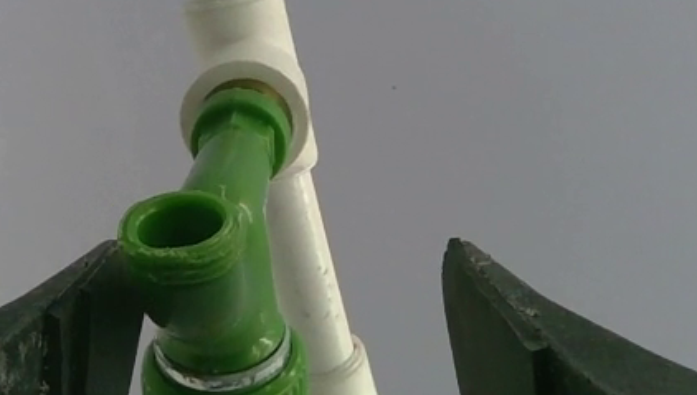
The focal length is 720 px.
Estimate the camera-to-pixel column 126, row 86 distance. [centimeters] 65.9 centimeters.
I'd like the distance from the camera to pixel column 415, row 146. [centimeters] 66.3 centimeters.
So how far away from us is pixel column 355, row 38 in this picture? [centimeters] 65.8 centimeters.
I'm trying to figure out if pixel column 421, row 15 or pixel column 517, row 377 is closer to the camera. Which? Pixel column 517, row 377.
